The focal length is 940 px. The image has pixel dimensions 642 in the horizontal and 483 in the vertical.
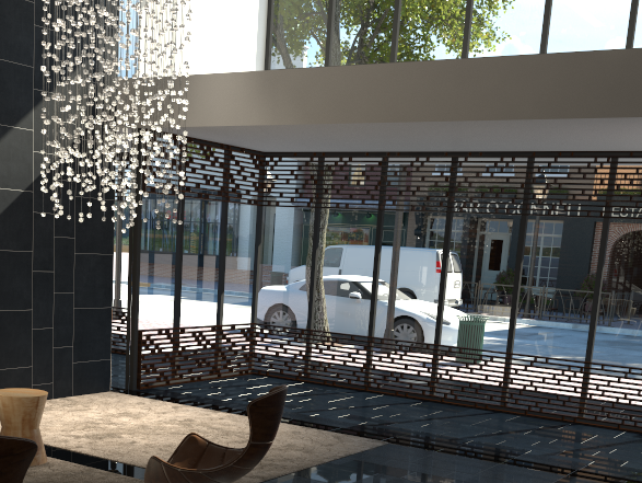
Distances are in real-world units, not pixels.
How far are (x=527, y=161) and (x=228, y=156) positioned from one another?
3.50m

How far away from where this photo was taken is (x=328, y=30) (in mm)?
11906

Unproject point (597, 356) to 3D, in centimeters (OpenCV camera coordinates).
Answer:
(291, 121, 1006)

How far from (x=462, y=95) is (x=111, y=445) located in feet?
13.7

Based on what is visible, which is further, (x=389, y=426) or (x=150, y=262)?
(x=150, y=262)

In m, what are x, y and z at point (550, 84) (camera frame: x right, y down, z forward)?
(1.83, -1.20, 8.11)

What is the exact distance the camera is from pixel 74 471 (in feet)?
21.3

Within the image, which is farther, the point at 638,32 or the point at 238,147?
the point at 238,147

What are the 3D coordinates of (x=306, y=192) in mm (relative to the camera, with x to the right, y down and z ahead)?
(-181, -576, 12008)

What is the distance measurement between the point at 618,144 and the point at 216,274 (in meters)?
4.81

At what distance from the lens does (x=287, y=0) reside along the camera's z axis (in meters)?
12.3

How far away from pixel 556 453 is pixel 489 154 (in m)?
3.69

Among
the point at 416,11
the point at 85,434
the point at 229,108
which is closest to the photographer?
the point at 85,434

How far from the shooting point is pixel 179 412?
9.14 metres

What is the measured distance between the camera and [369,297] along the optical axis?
11.5m

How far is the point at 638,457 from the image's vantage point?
27.9 ft

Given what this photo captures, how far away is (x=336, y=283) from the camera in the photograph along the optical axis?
38.5ft

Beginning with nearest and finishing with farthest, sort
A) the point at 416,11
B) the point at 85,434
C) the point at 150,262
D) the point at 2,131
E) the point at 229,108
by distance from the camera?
the point at 85,434 → the point at 2,131 → the point at 229,108 → the point at 150,262 → the point at 416,11

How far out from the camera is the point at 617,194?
10084mm

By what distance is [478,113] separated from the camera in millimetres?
8414

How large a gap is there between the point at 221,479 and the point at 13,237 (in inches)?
188

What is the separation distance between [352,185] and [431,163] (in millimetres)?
988

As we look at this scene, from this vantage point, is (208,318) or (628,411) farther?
(208,318)
